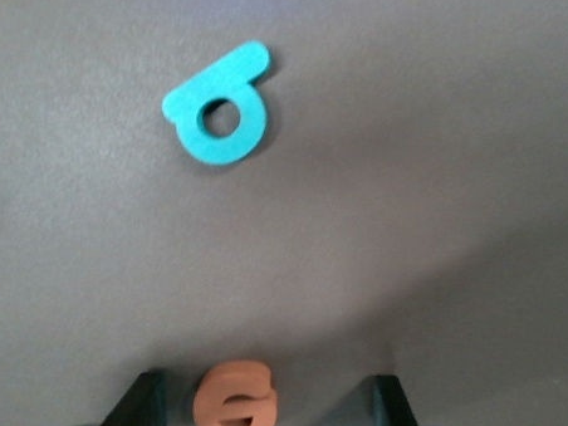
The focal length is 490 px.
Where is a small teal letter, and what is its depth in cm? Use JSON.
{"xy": [228, 78], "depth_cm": 12.7}
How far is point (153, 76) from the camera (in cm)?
13.6
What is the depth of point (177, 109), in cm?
12.9
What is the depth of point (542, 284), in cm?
14.6
